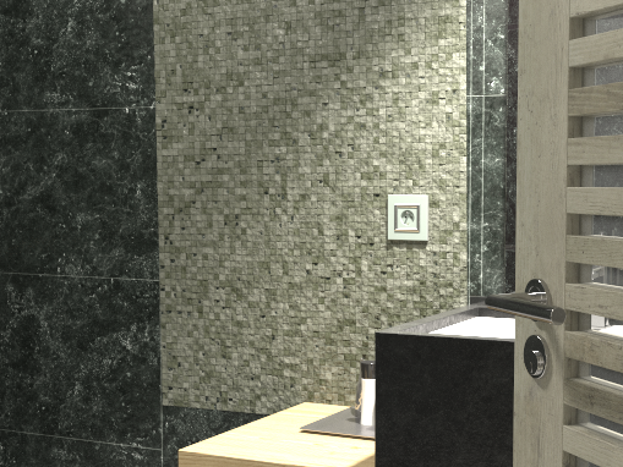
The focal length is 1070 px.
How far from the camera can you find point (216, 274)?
3.36 meters

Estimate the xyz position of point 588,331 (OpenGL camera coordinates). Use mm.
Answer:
(375, -134, -1421)

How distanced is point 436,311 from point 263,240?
1.96ft

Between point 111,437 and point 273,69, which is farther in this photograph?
point 111,437

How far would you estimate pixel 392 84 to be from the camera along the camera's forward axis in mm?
3042

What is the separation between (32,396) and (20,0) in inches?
52.6

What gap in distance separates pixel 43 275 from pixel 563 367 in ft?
8.43

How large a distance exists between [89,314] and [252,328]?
2.06ft

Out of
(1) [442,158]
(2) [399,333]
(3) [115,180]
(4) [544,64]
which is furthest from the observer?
(3) [115,180]

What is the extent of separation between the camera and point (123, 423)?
3.56 metres

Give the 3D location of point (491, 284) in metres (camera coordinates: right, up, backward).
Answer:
(0.50, -0.14, -2.93)

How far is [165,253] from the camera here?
3.44 m

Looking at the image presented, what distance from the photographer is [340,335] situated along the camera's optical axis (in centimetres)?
315

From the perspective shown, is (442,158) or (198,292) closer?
(442,158)

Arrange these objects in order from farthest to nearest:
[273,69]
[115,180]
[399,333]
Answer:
1. [115,180]
2. [273,69]
3. [399,333]

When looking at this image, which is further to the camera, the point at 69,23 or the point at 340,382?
the point at 69,23

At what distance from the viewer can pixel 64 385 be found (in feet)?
12.0

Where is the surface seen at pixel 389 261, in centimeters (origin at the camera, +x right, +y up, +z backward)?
(23, -8, -307)

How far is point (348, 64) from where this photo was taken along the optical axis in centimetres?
311

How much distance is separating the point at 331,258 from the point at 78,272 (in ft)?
3.10

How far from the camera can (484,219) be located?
9.61 feet

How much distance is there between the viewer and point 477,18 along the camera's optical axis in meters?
2.91

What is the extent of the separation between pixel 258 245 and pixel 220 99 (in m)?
0.46
